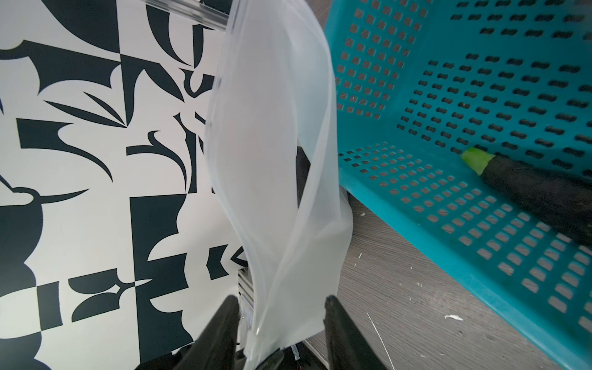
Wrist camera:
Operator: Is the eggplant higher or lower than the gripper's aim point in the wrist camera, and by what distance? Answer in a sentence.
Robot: You need 2.3 cm up.
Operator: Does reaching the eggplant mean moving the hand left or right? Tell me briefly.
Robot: My answer: right.
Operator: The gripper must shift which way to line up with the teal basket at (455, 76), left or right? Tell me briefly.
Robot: Right, I think.
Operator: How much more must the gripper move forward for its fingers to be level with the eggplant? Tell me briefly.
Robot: Approx. 7.6 cm.
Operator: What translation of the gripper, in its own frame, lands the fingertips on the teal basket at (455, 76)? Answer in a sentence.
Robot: The gripper should go 16.2 cm right, 8.8 cm up and 16.2 cm forward.
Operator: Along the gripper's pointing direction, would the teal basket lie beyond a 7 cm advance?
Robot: yep
